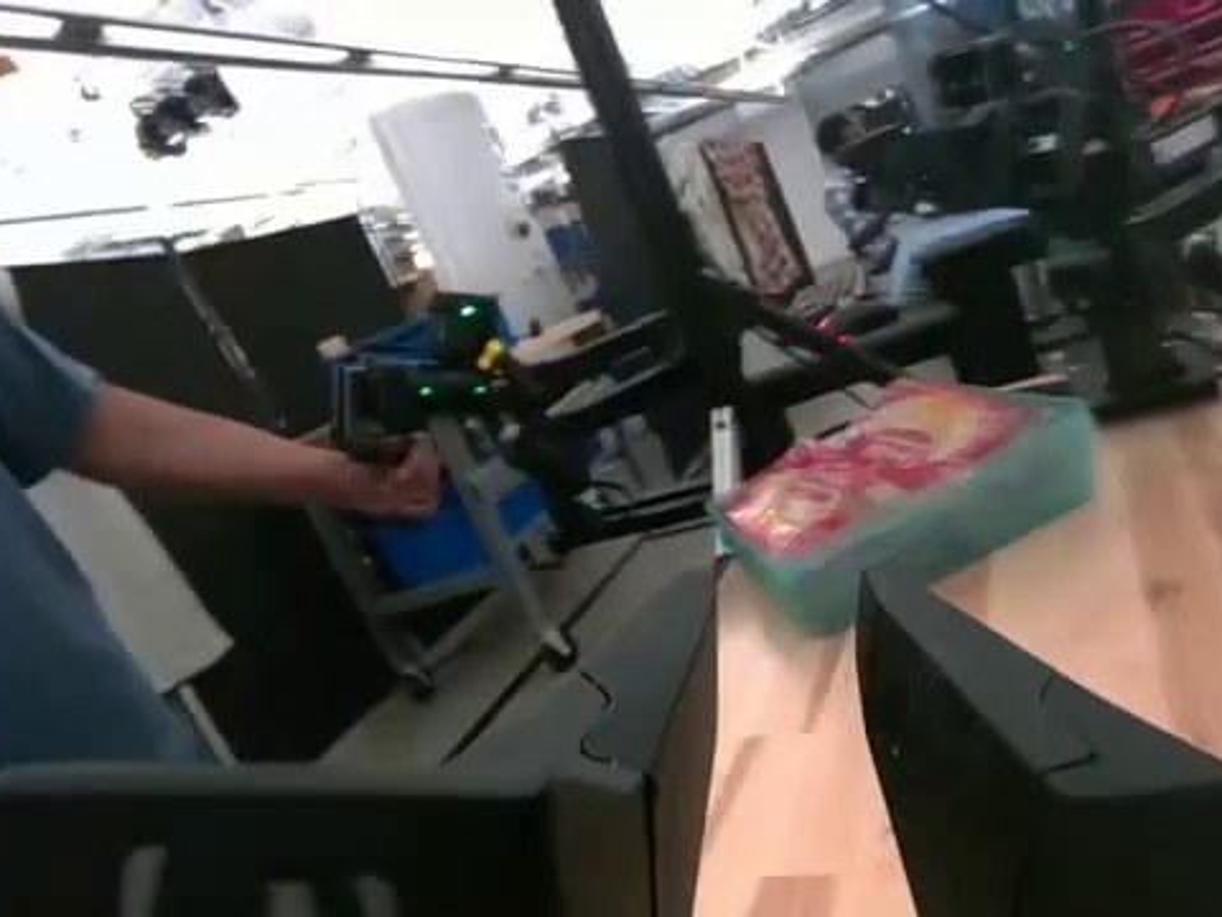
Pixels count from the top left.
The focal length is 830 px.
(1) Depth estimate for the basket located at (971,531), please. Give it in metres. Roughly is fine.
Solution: Roughly 0.56 m.
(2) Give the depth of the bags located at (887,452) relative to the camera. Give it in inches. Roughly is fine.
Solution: About 24 in.
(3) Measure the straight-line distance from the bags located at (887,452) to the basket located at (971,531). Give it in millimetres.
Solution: approx 91 mm
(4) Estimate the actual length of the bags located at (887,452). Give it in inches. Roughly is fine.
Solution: around 10 in
